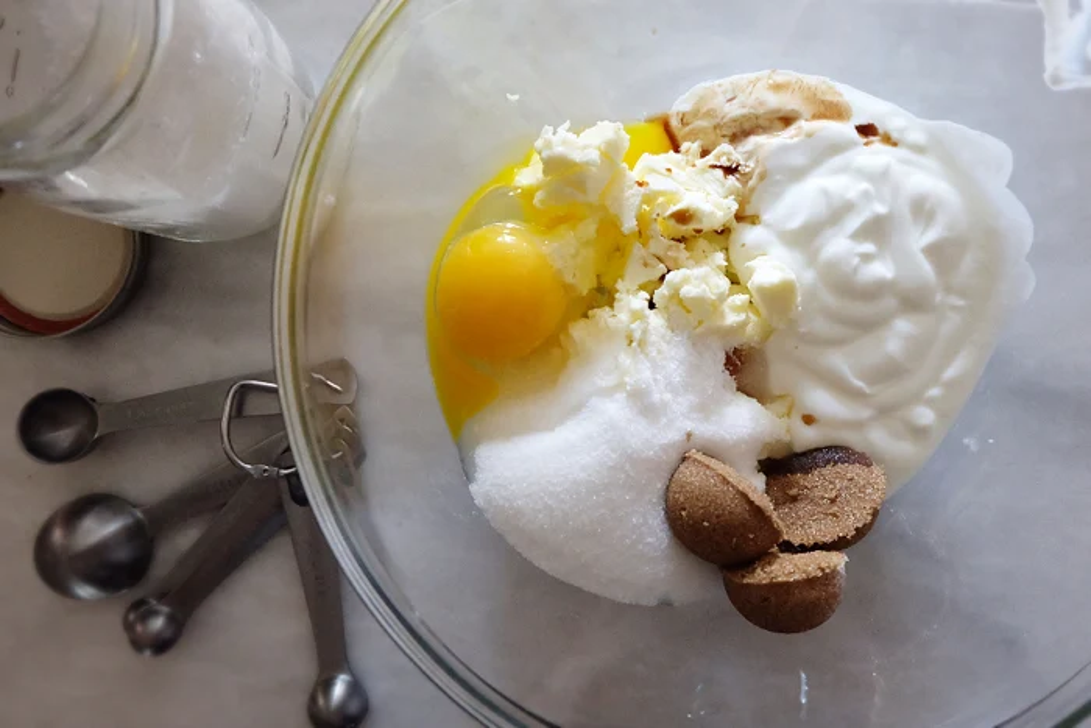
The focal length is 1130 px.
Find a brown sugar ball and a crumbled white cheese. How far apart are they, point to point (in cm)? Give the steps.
Brown sugar ball: pixel (825, 496), depth ≈ 30.5 cm
Crumbled white cheese: pixel (658, 240), depth ≈ 31.5 cm
Difference in the image plane ≈ 8.3 cm
Depth difference = 31.5 - 30.5 = 1.0 cm
Total distance = √(difference in the image plane² + depth difference²) = √(8.3² + 1.0²) = 8.4 cm
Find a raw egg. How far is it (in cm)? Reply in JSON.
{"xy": [499, 287], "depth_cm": 30.8}
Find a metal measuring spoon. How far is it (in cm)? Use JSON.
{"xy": [184, 406], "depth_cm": 34.9}
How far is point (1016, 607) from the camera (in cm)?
32.9
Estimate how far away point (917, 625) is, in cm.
33.2
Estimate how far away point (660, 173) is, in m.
0.318
